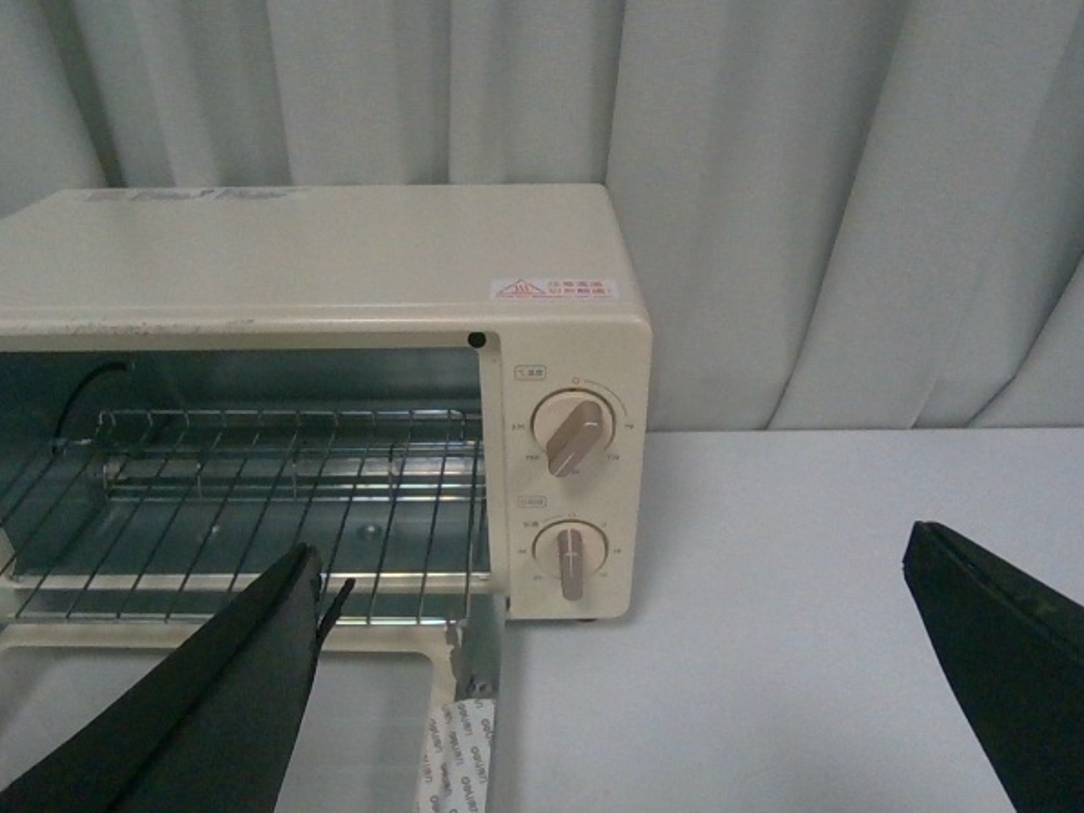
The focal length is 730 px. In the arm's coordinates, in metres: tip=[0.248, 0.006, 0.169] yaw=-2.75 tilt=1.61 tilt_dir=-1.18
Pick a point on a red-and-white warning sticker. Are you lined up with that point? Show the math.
Red-and-white warning sticker: at (554, 285)
Going straight down, the gripper lands: below the picture
Error right in the picture ≈ 0.002 m
Error up in the picture ≈ 0.223 m
Picture right, in the arm's axes = (cos(yaw), sin(yaw)) = (cos(-2.75), sin(-2.75)) = (-0.924, -0.382)
Picture up, in the arm's axes = (-sin(yaw), cos(yaw)) = (0.382, -0.924)
Move = error right × picture right + error up × picture up = 0.002 × (-0.924, -0.382) + 0.223 × (0.382, -0.924) = (0.083, -0.207) m
Target = tip + move = (0.248, 0.006) + (0.083, -0.207) = (0.331, -0.201) m
Length of the move = √(0.083² + (-0.207)²) = 0.223 m
Lined up (within 0.02 m)? 0.223 ≥ 0.02, so no
